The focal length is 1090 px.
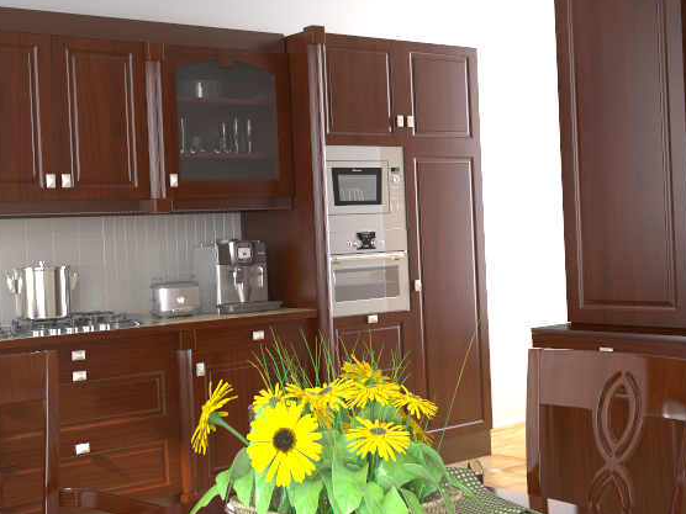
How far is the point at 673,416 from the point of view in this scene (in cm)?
155

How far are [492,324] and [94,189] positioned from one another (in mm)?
2767

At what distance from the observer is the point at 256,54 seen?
4.72 metres

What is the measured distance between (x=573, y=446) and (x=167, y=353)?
1666 millimetres

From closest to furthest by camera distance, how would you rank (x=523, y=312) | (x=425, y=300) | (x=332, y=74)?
(x=332, y=74), (x=425, y=300), (x=523, y=312)

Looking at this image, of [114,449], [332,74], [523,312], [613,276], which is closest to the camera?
[613,276]

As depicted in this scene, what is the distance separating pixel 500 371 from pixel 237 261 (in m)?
2.13

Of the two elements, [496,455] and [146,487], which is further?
[496,455]

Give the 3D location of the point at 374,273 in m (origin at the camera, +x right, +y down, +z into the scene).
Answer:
(0.14, 0.07, 4.97)

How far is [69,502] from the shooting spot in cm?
204

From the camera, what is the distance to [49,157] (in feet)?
13.6

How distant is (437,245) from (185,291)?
1.27 meters

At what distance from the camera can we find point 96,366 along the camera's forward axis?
4132 mm

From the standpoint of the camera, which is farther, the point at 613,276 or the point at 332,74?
the point at 332,74

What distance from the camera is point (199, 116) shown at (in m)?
4.55

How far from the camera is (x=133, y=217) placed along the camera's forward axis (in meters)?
4.87

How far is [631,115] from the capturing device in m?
3.44

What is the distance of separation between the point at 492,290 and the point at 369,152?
1.62m

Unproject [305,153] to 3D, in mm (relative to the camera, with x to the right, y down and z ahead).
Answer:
(-164, -453, 4761)

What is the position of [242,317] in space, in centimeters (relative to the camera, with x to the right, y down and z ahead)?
(-41, 25, 448)

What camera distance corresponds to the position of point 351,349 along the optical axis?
487 centimetres

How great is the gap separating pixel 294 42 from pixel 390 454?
3.84 metres

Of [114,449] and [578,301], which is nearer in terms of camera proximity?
[578,301]
